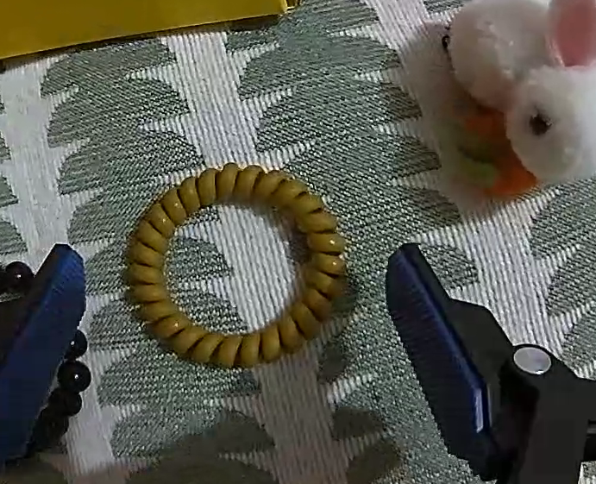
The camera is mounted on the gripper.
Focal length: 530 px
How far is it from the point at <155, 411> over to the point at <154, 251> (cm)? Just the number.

4.6

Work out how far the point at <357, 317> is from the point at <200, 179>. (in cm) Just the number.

5.7

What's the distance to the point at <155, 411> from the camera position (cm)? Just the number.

14.4

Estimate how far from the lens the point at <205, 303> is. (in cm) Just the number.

14.6

